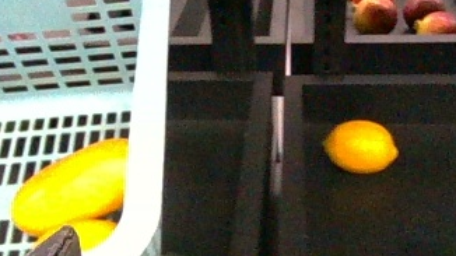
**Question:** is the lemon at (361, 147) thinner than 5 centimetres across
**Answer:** No.

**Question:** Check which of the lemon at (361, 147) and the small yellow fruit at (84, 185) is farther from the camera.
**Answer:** lemon

